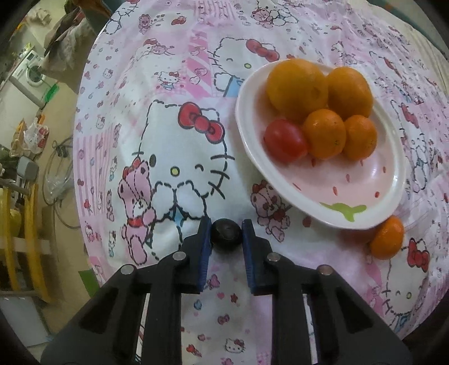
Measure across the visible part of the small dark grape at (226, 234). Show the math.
Physical size ~ 2.1 cm
Opposite edges: (226, 249), (227, 218)
Size in the image = sqrt((227 - 226)**2 + (249 - 218)**2) = 31 px
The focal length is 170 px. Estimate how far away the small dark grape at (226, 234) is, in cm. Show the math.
Distance = focal length * physical size / size in the image = 170 * 2.1 / 31 = 11.5 cm
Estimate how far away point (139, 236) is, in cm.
11.5
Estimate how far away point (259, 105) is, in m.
0.148
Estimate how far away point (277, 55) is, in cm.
18.0
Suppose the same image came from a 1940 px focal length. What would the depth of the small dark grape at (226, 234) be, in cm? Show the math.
Distance = focal length * physical size / size in the image = 1940 * 2.1 / 31 = 131.4 cm
